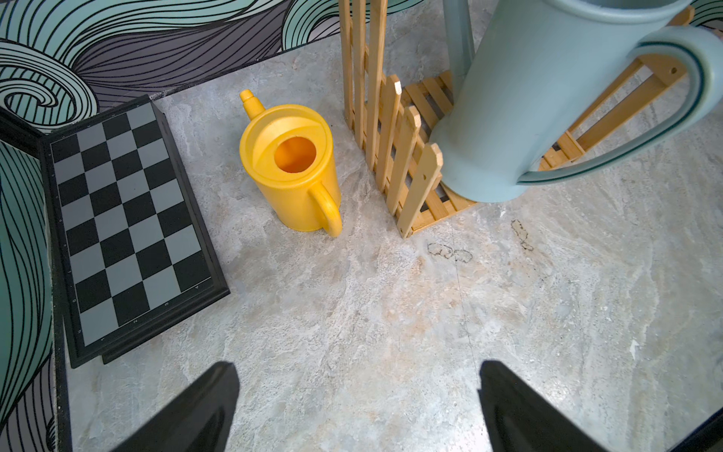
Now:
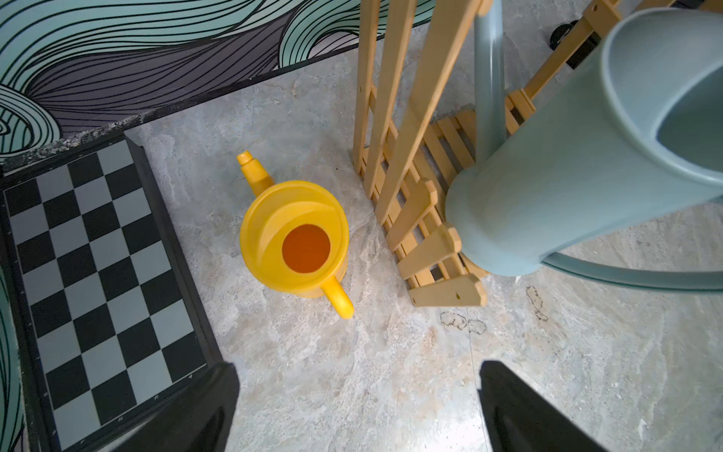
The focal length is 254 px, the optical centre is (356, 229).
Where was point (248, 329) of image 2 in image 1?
[250, 258]
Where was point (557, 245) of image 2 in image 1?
[527, 152]
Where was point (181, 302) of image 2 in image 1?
[191, 227]
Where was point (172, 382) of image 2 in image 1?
[180, 292]
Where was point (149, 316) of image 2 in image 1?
[163, 238]
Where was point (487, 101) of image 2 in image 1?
[456, 40]
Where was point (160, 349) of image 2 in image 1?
[172, 265]
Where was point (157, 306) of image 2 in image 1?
[170, 230]
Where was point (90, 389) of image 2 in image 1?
[111, 296]
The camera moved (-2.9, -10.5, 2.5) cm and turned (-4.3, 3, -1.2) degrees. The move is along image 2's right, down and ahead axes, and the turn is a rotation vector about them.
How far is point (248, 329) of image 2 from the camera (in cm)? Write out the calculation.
In image 1: (250, 258)
Lens distortion: small, but non-square pixels can throw off triangulation
Depth by eye ≈ 30.9 cm
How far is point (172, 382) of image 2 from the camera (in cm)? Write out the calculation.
In image 1: (180, 292)
Lens distortion: small, but non-square pixels can throw off triangulation
Depth by eye ≈ 25.9 cm
